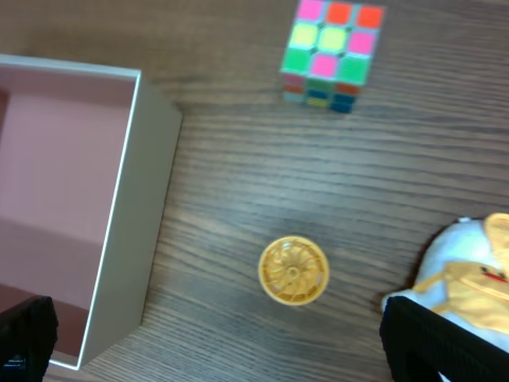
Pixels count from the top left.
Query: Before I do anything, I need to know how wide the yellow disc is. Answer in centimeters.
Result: About 5.0 centimeters.
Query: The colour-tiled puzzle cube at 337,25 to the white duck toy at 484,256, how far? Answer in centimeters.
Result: About 17.4 centimeters.
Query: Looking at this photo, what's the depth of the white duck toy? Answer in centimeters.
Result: About 21.2 centimeters.
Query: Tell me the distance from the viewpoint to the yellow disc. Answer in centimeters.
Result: About 25.2 centimeters.
